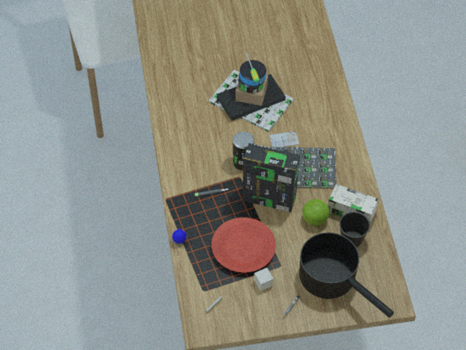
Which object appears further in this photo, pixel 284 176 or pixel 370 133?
pixel 370 133

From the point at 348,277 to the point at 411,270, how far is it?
109.4 cm

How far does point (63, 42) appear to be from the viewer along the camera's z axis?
188.71 inches

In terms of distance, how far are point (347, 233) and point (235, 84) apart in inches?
26.38

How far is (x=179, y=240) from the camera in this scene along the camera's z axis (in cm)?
324.2

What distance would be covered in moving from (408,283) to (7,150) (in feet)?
5.528

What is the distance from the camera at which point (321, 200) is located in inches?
129.34

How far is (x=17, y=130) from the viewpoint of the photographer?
14.795ft

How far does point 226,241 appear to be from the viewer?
10.733 feet

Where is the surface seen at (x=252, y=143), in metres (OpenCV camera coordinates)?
(0.059, -0.097, 3.341)

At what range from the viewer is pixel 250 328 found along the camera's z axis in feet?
10.200

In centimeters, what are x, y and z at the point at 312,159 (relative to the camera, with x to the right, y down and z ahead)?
(24.8, -4.9, 344.5)

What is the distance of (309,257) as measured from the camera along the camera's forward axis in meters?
3.244

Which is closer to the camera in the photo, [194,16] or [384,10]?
[194,16]

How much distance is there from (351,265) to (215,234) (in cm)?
41.3

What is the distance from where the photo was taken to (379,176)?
4.387 m

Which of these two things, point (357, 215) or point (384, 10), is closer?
point (357, 215)
